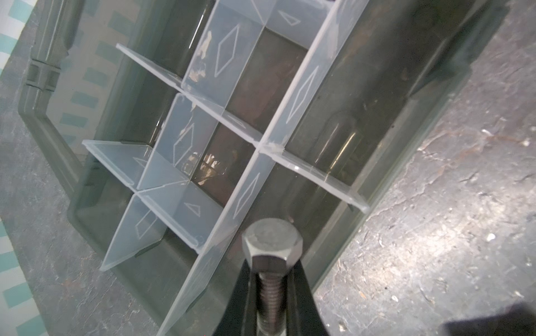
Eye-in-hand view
Operator: Which way in the onboard image, up or down, gets the tool pointing at the containers at pixel (327,121)?
A: up B: down
Robot: A
Operator: The containers at pixel (327,121) — how far ahead of the fingertips along the approach axis?
A: 0.079 m B: 0.045 m
Robot: A
Operator: What's the sideways correction so the jaws line up with the containers at pixel (327,121)?
A: left by 0.044 m B: right by 0.044 m
Robot: B
